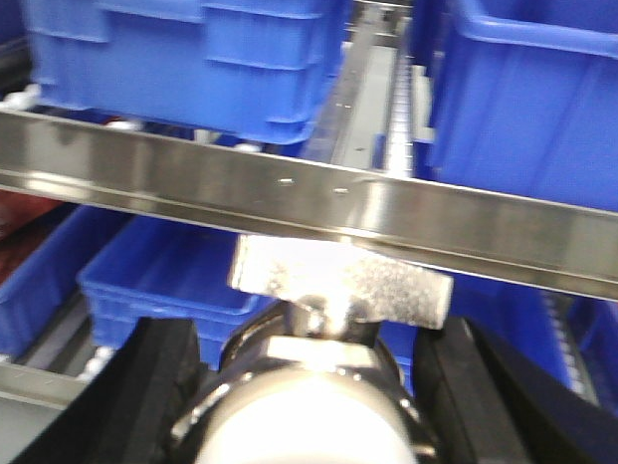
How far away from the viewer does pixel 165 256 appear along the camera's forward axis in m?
1.109

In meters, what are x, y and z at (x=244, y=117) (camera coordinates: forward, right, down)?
(0.539, -0.071, -0.126)

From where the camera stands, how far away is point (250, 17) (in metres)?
0.464

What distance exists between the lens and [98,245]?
107.1 centimetres

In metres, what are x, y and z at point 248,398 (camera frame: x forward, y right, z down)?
(0.090, -0.011, 0.030)

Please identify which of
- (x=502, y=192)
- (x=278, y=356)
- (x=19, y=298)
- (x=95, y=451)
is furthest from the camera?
(x=19, y=298)

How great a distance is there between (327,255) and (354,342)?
0.019 m

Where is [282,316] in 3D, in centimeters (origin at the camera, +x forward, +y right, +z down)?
(11.1, -0.6, 1.9)

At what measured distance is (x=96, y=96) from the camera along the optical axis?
21.33 inches

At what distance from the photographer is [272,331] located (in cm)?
11.3

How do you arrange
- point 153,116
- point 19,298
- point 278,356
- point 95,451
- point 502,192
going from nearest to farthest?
point 95,451
point 278,356
point 502,192
point 153,116
point 19,298

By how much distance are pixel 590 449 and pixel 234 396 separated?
5.7 centimetres

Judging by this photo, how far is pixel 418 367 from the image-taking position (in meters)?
0.111

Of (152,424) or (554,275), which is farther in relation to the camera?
(554,275)

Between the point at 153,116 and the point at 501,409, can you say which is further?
the point at 153,116

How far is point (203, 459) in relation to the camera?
0.083 m

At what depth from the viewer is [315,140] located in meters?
0.617

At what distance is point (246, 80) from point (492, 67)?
240 millimetres

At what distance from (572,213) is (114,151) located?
1.526ft

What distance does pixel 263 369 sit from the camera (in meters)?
0.098

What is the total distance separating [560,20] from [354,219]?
540mm

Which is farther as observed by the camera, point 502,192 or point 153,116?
point 153,116

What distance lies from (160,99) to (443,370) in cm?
50.5
